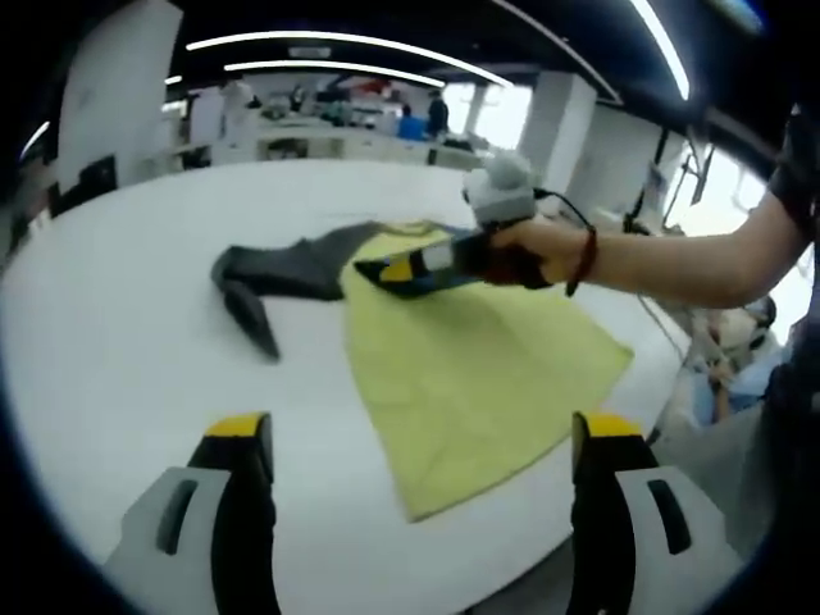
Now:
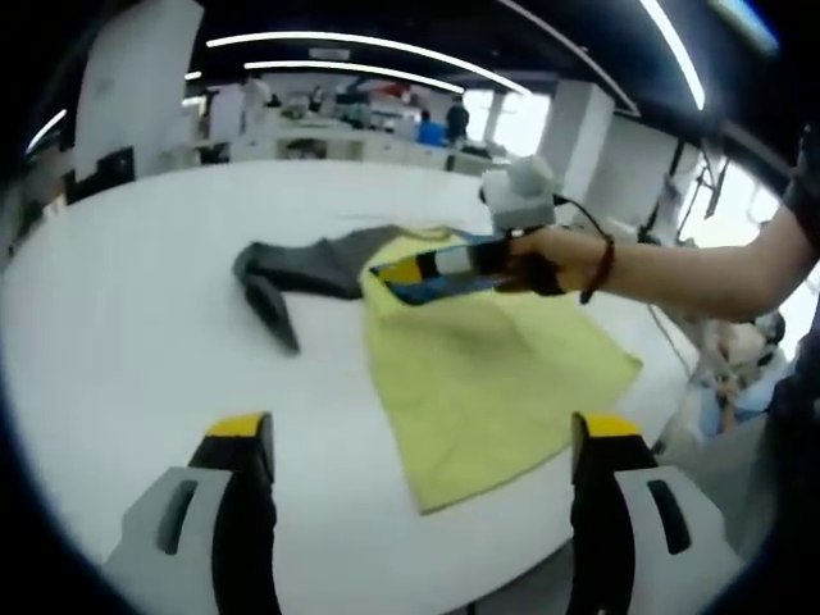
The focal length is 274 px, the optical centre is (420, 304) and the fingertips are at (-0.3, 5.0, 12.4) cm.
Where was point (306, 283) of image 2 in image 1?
[285, 286]
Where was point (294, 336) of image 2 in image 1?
[273, 342]
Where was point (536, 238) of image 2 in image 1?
[518, 231]
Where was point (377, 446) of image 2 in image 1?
[363, 451]
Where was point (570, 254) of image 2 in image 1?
[552, 246]
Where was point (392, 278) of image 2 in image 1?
[373, 278]
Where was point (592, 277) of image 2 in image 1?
[576, 268]
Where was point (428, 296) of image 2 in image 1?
[411, 294]
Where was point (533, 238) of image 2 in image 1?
[515, 232]
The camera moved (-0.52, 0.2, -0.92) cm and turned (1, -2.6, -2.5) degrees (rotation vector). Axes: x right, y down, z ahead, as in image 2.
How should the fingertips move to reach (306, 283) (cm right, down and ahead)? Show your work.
In image 1: (285, 286)
Lens distortion: small
Without the rotation = (285, 286) rotated by (-1, 2.6, 2.5) degrees = (301, 286)
Disparity in x = 301 - 306 = -5 px, too small to triangulate
Depth by eye ~ 29.8 cm
Right of the camera ~ -13.1 cm
Down from the camera ~ -2.4 cm
From the fingertips = (right, down, depth) - fingertips = (-13.1, -2.4, 29.8) - (-0.3, 5.0, 12.4) = (-12.8, -7.4, 17.4) cm
Would the fingertips close on that exact spot? no
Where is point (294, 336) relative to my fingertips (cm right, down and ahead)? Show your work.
In image 1: (273, 342)
Lens distortion: too large to triangulate
Depth by eye ~ 24.1 cm
Right of the camera ~ -12.1 cm
Down from the camera ~ 3.1 cm
From the fingertips = (right, down, depth) - fingertips = (-12.1, 3.1, 24.1) - (-0.3, 5.0, 12.4) = (-11.8, -1.9, 11.7) cm
Would the fingertips close on that exact spot? no
